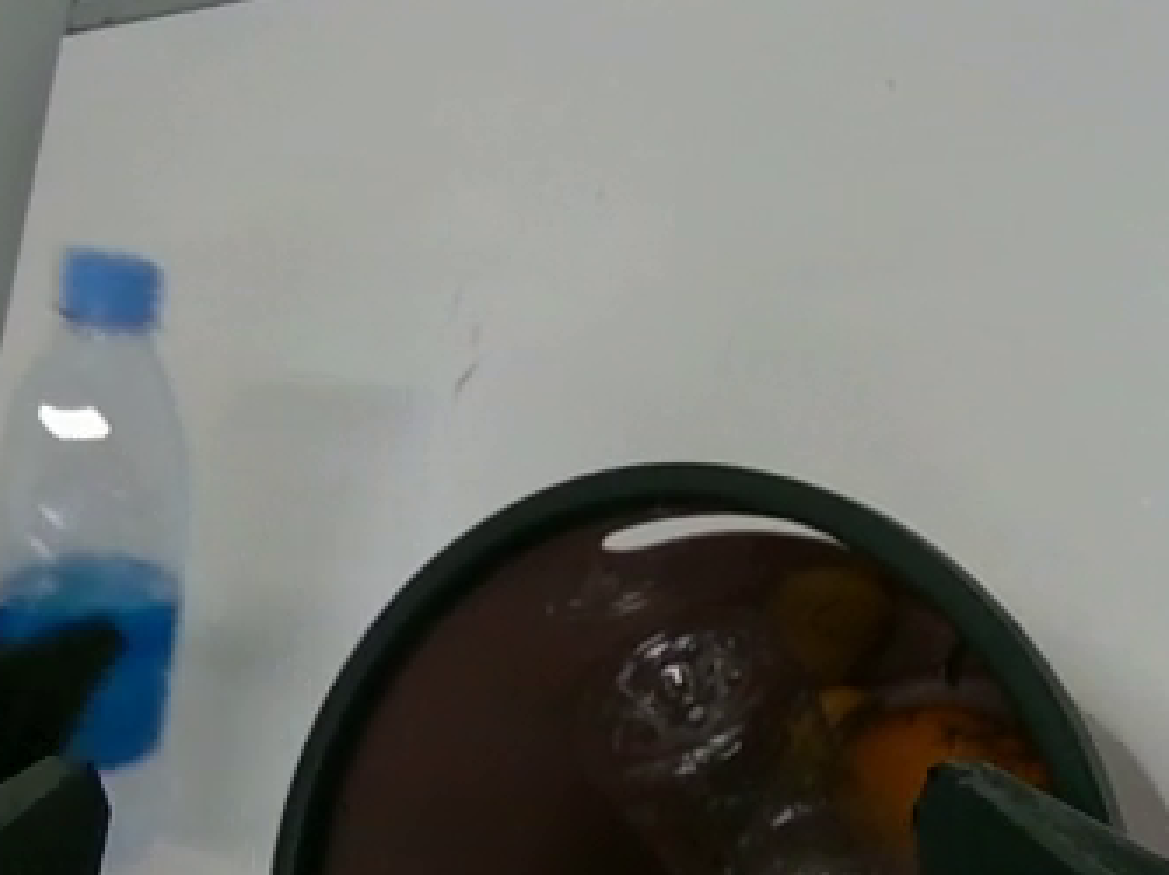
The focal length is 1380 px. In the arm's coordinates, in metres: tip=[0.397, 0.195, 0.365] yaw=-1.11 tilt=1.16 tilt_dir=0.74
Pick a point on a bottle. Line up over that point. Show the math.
Bottle: pixel (92, 502)
Going straight down, the gripper lands at: (1123, 860)
Gap right in the picture ≈ -0.295 m
Gap up in the picture ≈ 0.128 m
Picture right, in the arm's axes = (cos(yaw), sin(yaw)) = (cos(-1.11), sin(-1.11)) = (0.445, -0.896)
Picture up, in the arm's axes = (-sin(yaw), cos(yaw)) = (0.896, 0.445)
Move = gap right * picture right + gap up * picture up = -0.295 * (0.445, -0.896) + 0.128 * (0.896, 0.445) = (-0.017, 0.321) m
Goal = tip + move = (0.397, 0.195) + (-0.017, 0.321) = (0.380, 0.516) m
Length of the move = sqrt((-0.017)^2 + 0.321^2) = 0.321 m
Lined up before the move (within 0.02 m)? 0.321 >= 0.02, so no
